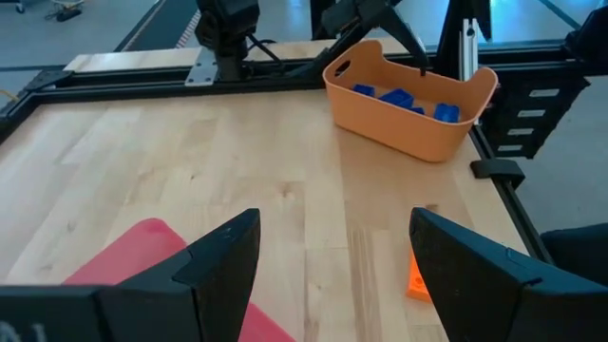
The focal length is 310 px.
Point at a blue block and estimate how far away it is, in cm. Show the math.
Pixel: (395, 96)
Endpoints: (387, 93), (412, 101)
Apparent size = sqrt((412 - 387)**2 + (101 - 93)**2) = 26 px
Actual size ~ 4.0 cm
Distance = focal length * actual size / apparent size = 310 * 4.0 / 26 = 47.7 cm
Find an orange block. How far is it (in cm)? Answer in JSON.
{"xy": [416, 291], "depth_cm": 27.9}
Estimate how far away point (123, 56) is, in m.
0.643
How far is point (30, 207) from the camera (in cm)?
39.6
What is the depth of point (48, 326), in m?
0.037
